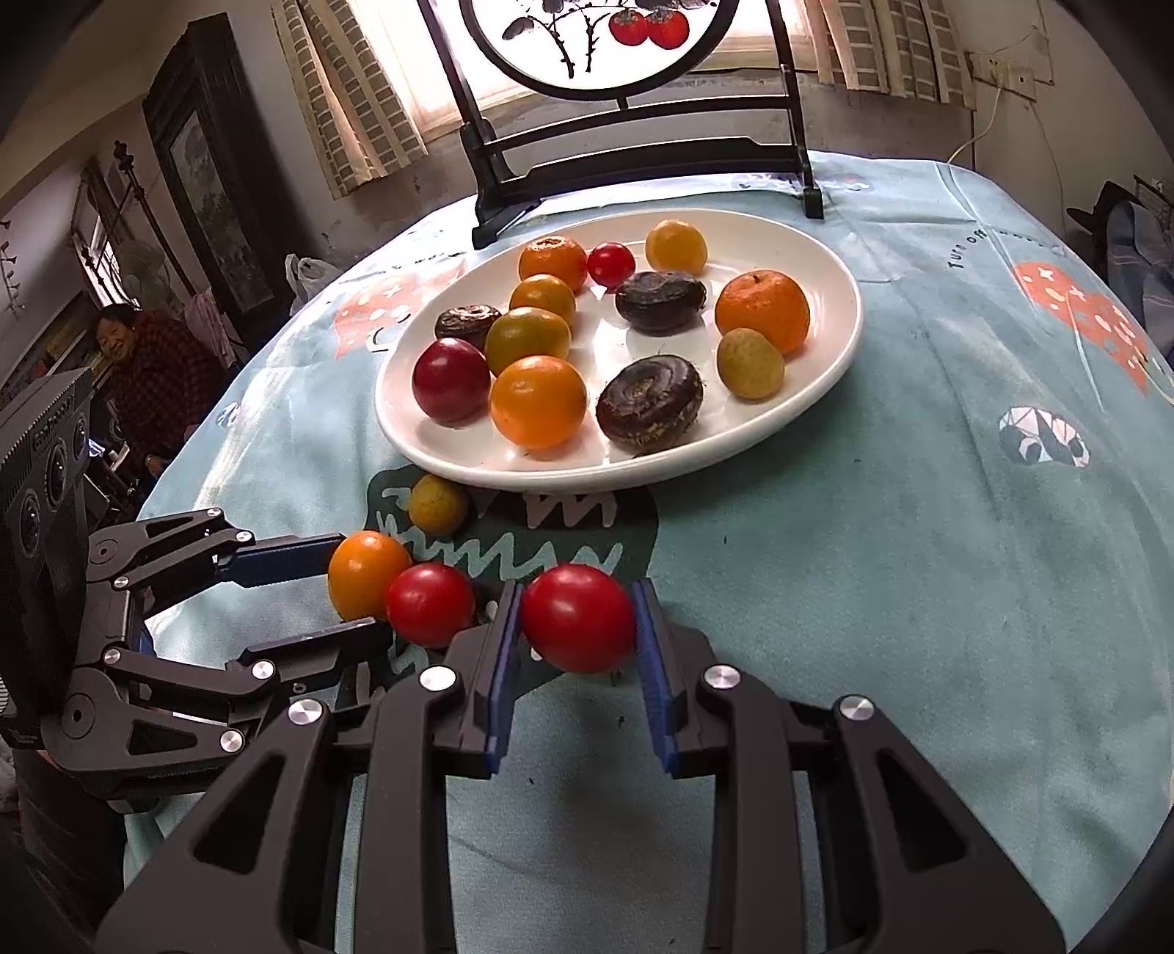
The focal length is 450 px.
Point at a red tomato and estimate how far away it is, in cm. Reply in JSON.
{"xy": [580, 617], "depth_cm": 10.5}
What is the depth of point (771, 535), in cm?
14.3
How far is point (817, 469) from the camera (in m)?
0.15
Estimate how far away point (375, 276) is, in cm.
45.8
